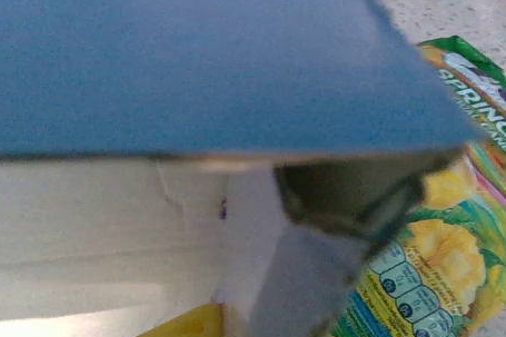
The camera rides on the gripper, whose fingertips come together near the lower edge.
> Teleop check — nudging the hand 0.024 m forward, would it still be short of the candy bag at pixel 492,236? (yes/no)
Yes.
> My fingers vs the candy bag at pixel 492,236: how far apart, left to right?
Right: 0.084 m.
